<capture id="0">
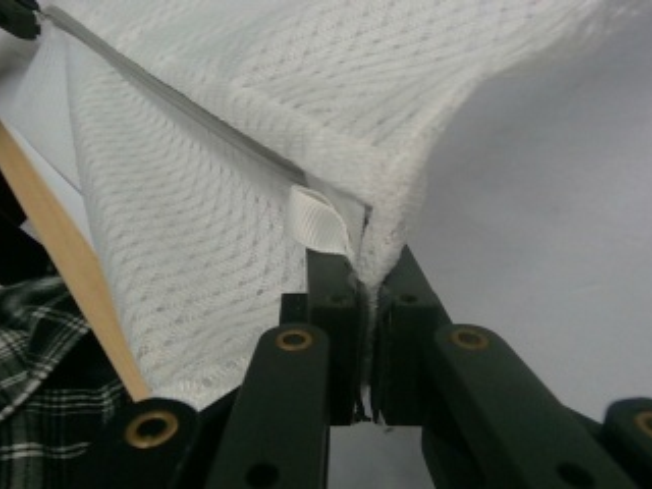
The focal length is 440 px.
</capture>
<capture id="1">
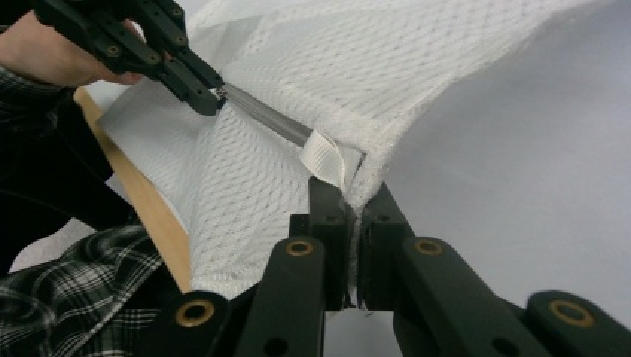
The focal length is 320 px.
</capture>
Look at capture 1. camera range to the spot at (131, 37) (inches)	7.7
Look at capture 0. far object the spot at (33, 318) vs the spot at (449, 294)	spot at (33, 318)
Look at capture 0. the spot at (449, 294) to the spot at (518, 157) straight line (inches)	2.2
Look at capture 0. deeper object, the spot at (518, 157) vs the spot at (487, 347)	spot at (518, 157)
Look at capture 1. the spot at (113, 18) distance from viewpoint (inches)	7.8
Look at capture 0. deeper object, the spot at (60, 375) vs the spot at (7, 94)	spot at (7, 94)
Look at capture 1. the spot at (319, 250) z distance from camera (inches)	2.8
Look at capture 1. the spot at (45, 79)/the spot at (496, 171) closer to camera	spot at (496, 171)
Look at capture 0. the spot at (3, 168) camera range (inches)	12.3
